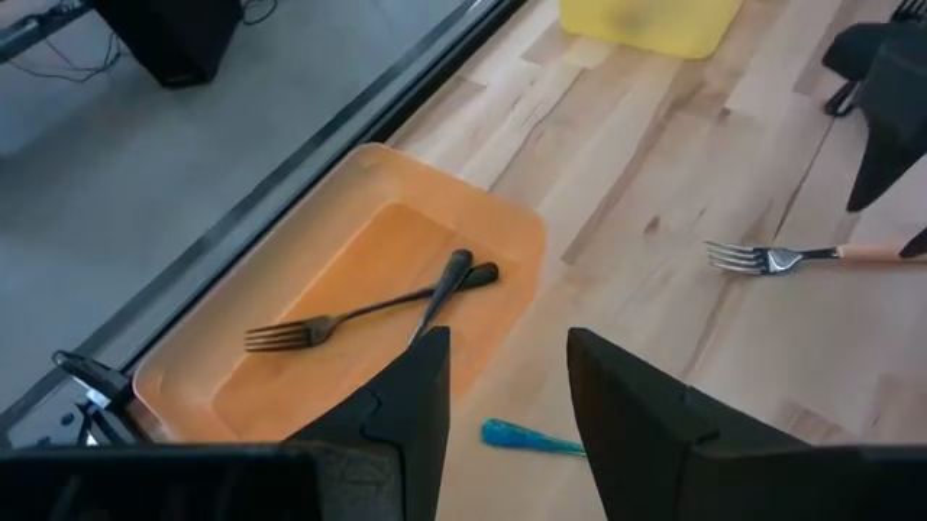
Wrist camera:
TCP lateral offset to the dark fork located at (294, 335) - left 15 centimetres
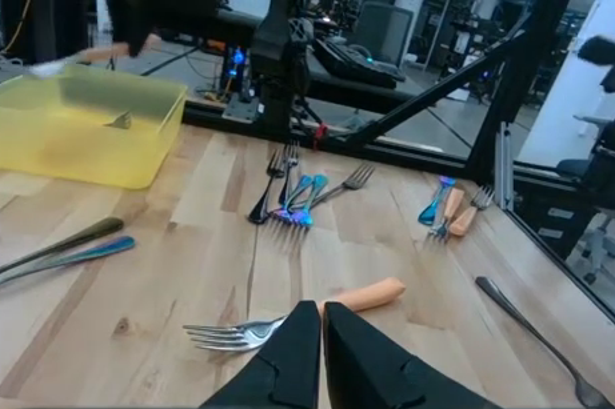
TCP lateral offset to the dark fork located at (259, 213) - left 4 centimetres
